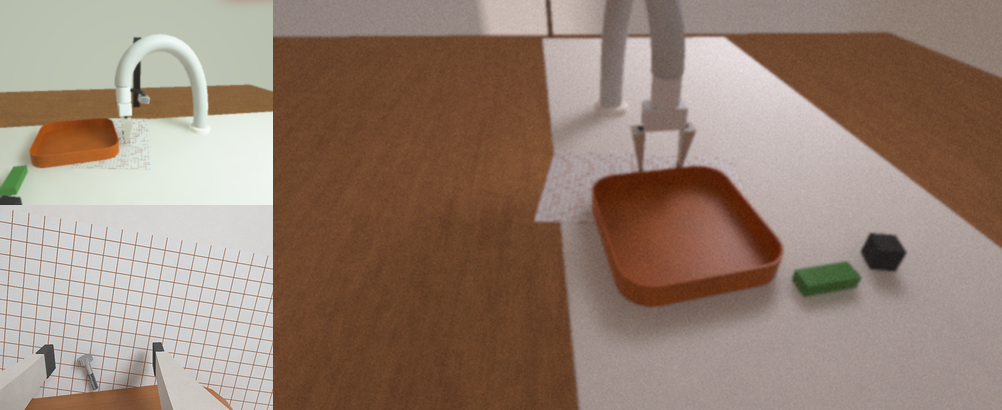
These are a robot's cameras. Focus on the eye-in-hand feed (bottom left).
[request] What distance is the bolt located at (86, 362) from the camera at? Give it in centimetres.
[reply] Somewhere near 16.3 cm.
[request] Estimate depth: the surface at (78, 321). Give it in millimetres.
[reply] I'd say 170 mm.
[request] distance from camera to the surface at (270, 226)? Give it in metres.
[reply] Roughly 0.164 m from the viewpoint.
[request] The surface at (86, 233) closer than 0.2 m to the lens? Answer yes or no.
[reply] Yes.
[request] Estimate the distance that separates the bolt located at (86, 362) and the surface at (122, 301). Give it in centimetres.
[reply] My estimate is 5.6 cm.
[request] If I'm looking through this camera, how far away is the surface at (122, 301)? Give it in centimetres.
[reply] Its depth is about 16.8 cm.
